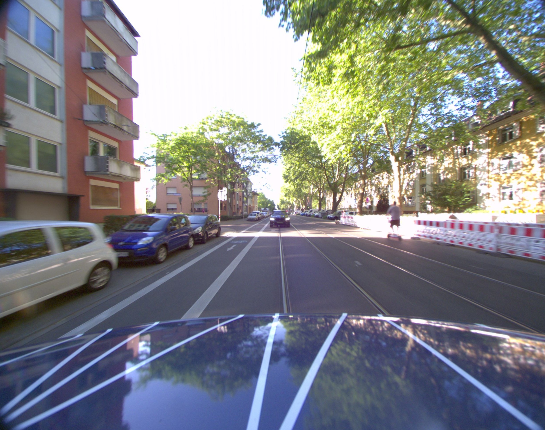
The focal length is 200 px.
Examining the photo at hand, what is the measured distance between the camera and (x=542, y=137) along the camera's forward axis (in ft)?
53.0

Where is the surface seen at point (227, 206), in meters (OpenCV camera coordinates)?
(-9.19, -1.81, 41.75)

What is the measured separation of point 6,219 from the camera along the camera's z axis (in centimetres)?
781

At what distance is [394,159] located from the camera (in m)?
17.7

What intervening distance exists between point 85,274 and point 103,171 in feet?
31.0

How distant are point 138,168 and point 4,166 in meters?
5.71

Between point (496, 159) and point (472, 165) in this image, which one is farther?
point (472, 165)

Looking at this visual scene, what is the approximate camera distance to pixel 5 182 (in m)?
8.04

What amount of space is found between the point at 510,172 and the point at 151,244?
97.9 feet

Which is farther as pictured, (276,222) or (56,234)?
(276,222)

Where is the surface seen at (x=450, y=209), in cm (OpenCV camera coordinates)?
(2057, -63, 2258)

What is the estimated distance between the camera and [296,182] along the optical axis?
5104cm

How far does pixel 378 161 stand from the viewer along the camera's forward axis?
32942 mm

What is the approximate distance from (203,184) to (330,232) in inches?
1055

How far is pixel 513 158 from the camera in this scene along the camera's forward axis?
18.2 metres

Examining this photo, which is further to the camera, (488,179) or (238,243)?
(488,179)

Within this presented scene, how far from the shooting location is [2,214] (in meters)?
7.84

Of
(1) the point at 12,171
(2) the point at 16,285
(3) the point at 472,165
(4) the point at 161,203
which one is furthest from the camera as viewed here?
(4) the point at 161,203

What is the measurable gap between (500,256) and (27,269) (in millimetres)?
11785

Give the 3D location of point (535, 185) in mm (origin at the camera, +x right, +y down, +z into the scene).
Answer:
(22782, -2529, 16721)

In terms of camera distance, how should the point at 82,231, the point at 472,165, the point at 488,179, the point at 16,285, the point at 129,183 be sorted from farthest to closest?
the point at 472,165, the point at 488,179, the point at 129,183, the point at 82,231, the point at 16,285

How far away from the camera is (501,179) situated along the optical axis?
19354 mm

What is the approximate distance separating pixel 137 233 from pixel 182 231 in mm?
1696
